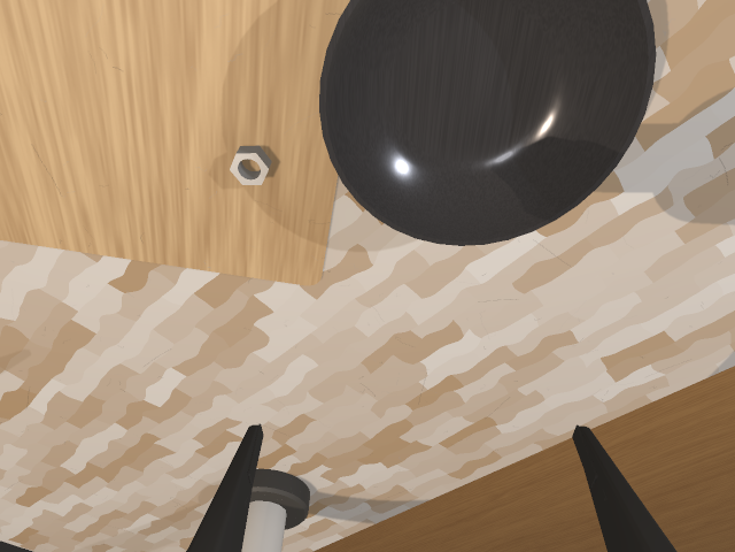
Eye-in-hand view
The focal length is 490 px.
From the viewpoint of this photo, the bowl at [482, 109] is 25.7 cm away.
Pixel [289, 392] and the bowl at [482, 109] are 27.3 cm apart.
Between pixel [617, 300] and the nut at [246, 174], the one that comes first in depth is the nut at [246, 174].
A string stretched from the nut at [246, 174] to pixel [702, 252] would measure 29.3 cm.
The camera is separated from pixel [289, 392] by 41.3 cm.
The distance separating pixel [202, 152] and pixel [570, 161] is roughly 20.1 cm.
From the lens, pixel [702, 252] is about 31.8 cm away.
